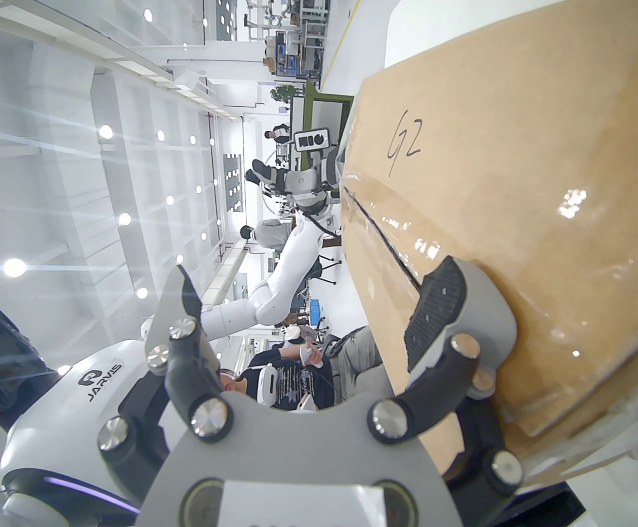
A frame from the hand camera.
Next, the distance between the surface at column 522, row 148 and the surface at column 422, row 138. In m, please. 0.068 m
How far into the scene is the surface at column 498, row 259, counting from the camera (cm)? 8.1 cm
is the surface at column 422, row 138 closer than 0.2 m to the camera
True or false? true
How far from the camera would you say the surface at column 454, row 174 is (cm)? 10.5 cm
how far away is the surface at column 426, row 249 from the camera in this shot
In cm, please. 12.7 cm
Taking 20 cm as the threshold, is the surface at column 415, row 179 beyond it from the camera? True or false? false
